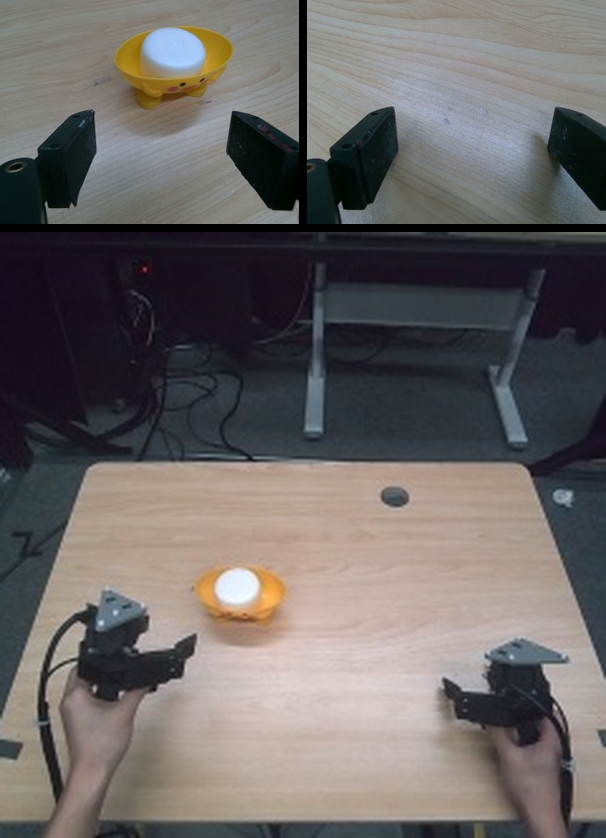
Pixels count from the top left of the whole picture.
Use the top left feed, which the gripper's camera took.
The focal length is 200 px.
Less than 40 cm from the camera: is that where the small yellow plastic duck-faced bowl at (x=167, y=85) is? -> Yep
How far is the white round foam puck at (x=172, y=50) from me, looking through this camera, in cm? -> Around 19.4 cm.
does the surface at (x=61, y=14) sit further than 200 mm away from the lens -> Yep
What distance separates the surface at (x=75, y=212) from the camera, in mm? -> I'd say 166 mm.
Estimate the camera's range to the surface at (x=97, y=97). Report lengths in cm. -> 23.2 cm from the camera.
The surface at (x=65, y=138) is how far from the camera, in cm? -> 7.0 cm or so.
